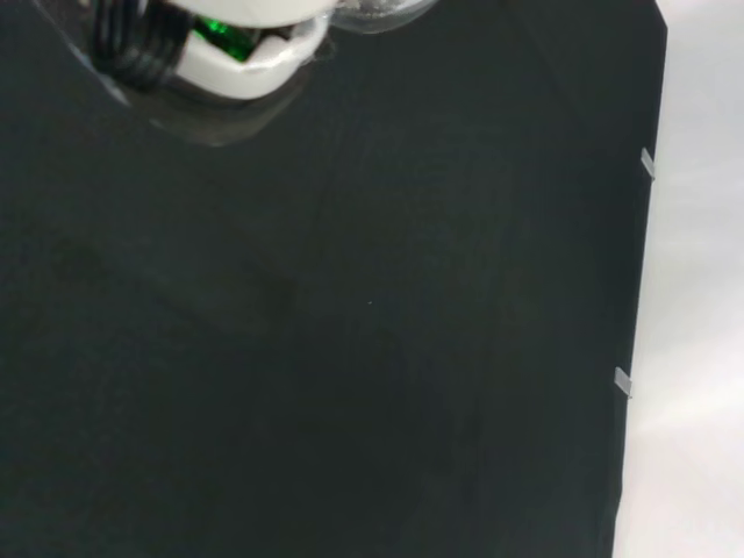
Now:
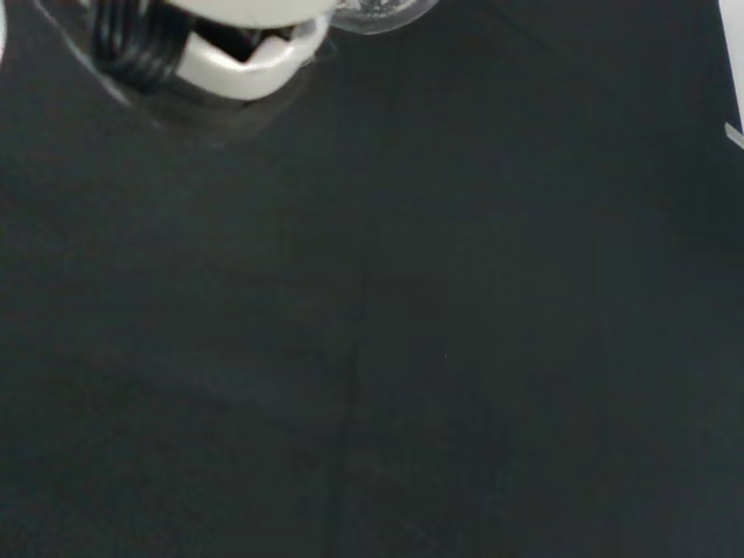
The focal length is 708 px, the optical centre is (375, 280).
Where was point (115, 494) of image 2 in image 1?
[47, 358]
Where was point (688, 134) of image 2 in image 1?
[612, 148]
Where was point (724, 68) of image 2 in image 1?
[655, 95]
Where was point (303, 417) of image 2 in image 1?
[236, 325]
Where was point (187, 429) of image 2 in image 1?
[127, 310]
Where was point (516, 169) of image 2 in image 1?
[470, 138]
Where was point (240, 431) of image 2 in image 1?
[176, 324]
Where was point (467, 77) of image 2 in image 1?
[450, 34]
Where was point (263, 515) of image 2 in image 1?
[181, 408]
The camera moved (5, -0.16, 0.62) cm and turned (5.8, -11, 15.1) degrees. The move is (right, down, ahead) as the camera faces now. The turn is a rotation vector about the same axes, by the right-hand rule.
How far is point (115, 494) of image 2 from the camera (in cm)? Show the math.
Same point in image 1: (47, 358)
Lens distortion: small
Without the rotation = (47, 358) rotated by (-5.8, 11, -15.1) degrees = (233, 486)
Parallax in x = 233 - 115 = 118 px
Pixels from centre = 233 - 375 = -142 px
Depth = (focal length * move right - pixels from centre * move ahead) / parallax = (708 * 5 - (-142) * 0.62) / 118 = (3540 - (-88.04)) / 118 = 3628.04 / 118 = 30.7 cm
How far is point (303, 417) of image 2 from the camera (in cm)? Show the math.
Same point in image 1: (236, 325)
Lens distortion: small
Without the rotation = (236, 325) rotated by (-5.8, 11, -15.1) degrees = (397, 413)
Parallax in x = 397 - 303 = 94 px
Pixels from centre = 397 - 375 = 22 px
Depth = (focal length * move right - pixels from centre * move ahead) / parallax = (708 * 5 - 22 * 0.62) / 94 = (3540 - 13.64) / 94 = 3526.36 / 94 = 37.5 cm
